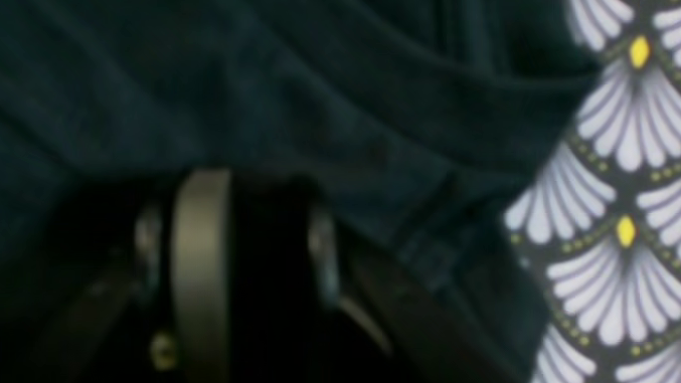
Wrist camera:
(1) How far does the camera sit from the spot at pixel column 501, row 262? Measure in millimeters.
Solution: 125mm, roughly.
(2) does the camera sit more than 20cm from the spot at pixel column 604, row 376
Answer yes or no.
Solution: no
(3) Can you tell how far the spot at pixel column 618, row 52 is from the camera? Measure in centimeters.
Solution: It's roughly 13.8cm from the lens.
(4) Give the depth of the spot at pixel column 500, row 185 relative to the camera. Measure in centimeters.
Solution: Roughly 12.4cm.
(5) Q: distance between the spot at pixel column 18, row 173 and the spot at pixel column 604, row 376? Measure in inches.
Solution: Looks like 5.3in.
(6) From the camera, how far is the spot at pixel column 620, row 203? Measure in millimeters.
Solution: The spot at pixel column 620, row 203 sits about 136mm away.
